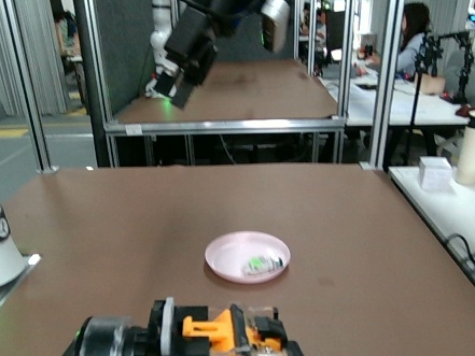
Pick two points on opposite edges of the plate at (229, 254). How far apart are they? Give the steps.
Physical span ≈ 18.2 cm
Edge pixels: (205, 257), (290, 257)
Apparent span = 290 - 205 = 85 px
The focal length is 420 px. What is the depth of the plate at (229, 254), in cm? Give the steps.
Distance from the camera = focal length · physical span / apparent span = 420 · 18.2 / 85 = 89.9 cm
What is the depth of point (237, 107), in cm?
211.9
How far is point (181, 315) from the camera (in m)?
0.144
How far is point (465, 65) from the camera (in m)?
2.143
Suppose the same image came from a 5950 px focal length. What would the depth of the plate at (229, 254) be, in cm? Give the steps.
Distance from the camera = focal length · physical span / apparent span = 5950 · 18.2 / 85 = 1274.0 cm
